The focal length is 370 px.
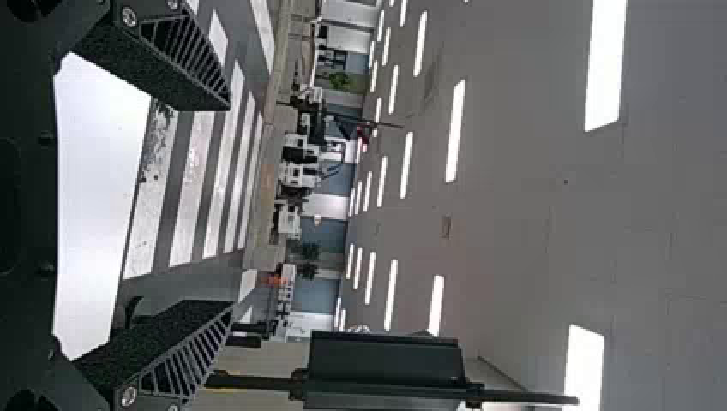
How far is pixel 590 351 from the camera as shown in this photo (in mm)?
2014

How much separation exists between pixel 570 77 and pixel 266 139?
17.695 ft

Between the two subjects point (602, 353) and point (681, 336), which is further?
point (602, 353)

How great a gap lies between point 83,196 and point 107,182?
66 mm

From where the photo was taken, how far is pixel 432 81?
5974 millimetres

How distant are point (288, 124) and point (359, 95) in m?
6.002

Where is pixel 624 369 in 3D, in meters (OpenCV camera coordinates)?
(1.240, 0.803, 1.790)

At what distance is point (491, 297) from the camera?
125.36 inches

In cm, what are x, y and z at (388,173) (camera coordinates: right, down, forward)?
(43.1, -68.5, 848.1)

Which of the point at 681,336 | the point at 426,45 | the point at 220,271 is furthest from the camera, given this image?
the point at 426,45

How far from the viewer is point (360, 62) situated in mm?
12409

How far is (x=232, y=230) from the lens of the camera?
5.239m

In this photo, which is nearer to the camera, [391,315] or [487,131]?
[487,131]

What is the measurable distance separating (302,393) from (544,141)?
2.345 m

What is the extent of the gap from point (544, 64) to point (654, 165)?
1.439m

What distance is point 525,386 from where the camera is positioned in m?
2.547

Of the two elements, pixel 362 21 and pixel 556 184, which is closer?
pixel 556 184

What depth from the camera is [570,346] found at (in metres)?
2.177

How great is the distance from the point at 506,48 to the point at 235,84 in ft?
9.702

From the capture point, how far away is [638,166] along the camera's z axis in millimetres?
1872

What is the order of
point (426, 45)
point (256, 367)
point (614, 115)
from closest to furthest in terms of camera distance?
point (614, 115) < point (256, 367) < point (426, 45)

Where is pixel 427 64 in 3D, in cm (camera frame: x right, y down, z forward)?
(101.3, -242.7, 644.4)

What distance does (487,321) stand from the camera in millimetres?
3193
